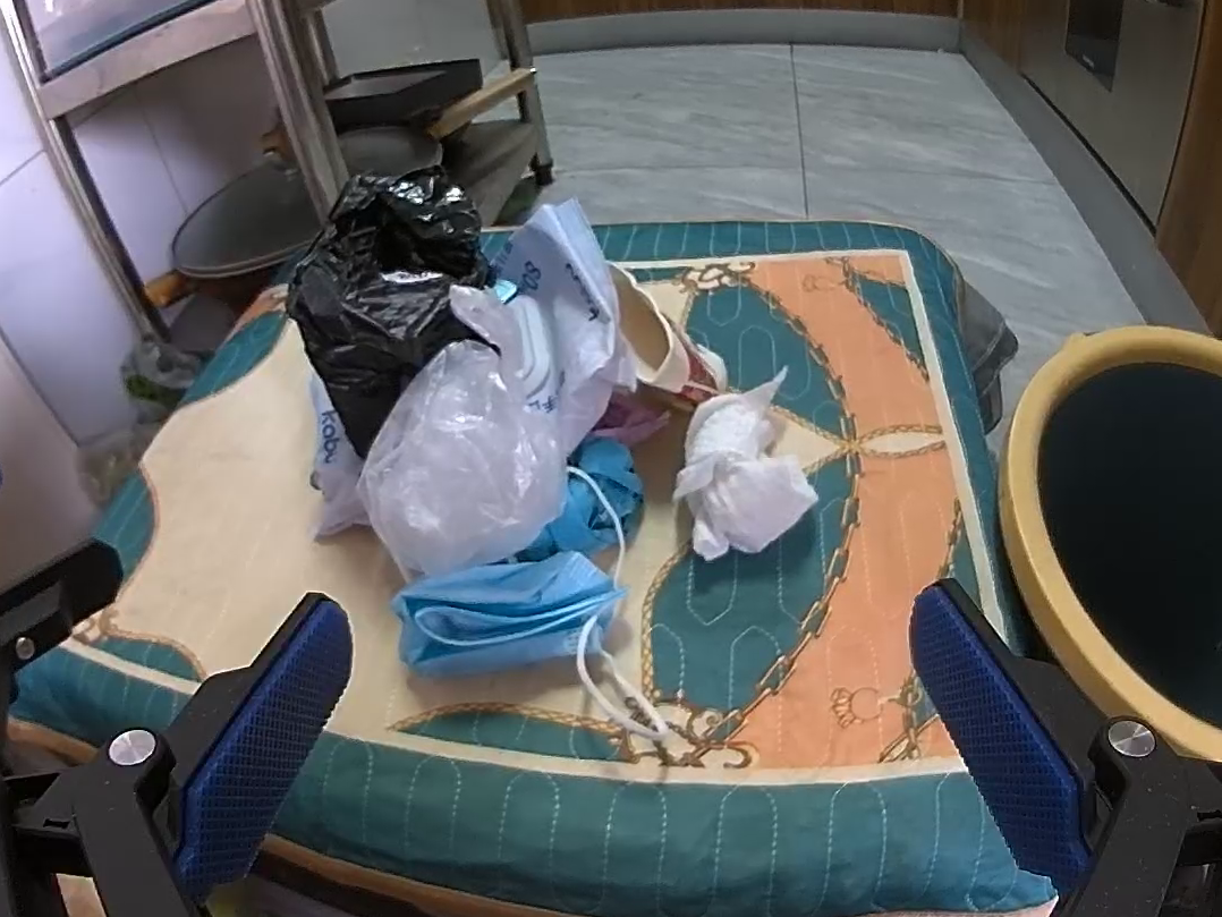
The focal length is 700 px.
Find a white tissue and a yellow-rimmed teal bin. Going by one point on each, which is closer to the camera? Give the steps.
White tissue: at (743, 493), depth ≈ 27.6 cm
Yellow-rimmed teal bin: at (1202, 540), depth ≈ 34.0 cm
Depths: 27.6 < 34.0
Closer to the camera: white tissue
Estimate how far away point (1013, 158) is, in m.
1.04
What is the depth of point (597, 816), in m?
0.22
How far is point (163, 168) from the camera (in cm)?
71.4
